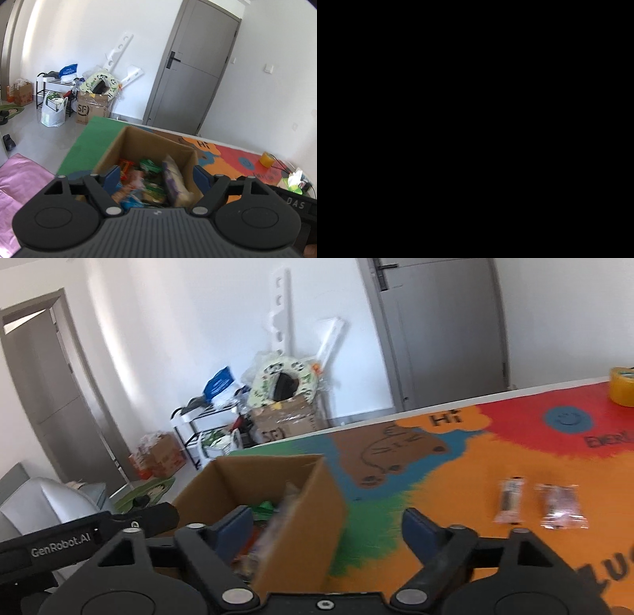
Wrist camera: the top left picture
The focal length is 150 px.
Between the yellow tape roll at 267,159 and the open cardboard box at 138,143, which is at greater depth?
the yellow tape roll
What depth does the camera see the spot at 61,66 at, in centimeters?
153.2 cm
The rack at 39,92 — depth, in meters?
1.514 m
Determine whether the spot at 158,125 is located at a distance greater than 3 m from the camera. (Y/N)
N
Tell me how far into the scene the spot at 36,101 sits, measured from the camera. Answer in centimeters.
149.9 cm
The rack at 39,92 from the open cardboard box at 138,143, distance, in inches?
82.4 in
